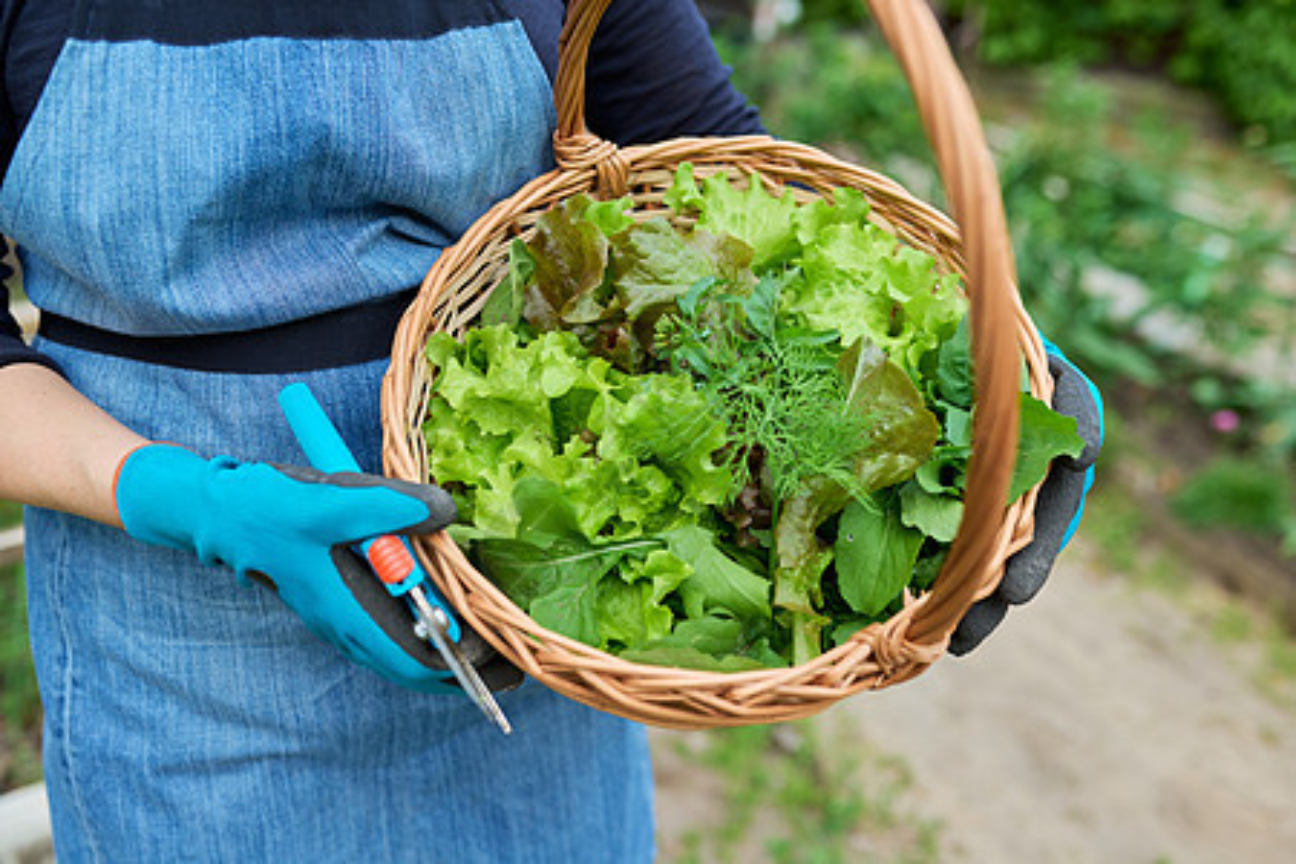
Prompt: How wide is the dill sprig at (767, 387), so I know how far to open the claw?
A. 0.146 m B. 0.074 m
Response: B

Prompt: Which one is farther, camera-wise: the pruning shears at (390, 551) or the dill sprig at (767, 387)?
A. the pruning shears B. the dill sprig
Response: B

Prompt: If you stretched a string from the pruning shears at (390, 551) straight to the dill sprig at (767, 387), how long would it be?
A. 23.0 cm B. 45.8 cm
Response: A

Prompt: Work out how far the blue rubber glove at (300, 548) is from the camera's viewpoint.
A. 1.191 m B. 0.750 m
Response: B

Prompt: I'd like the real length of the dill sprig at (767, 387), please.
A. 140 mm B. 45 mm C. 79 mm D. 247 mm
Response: A

